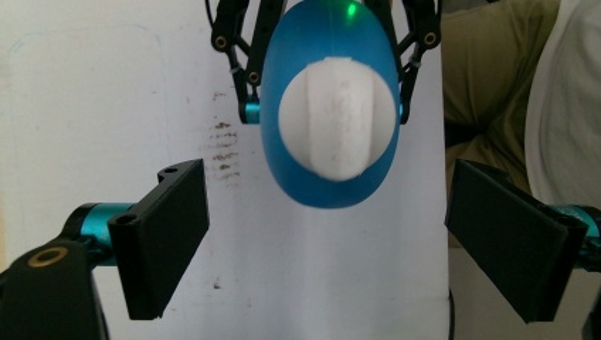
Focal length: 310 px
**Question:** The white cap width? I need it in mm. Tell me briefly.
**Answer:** Something like 33 mm.

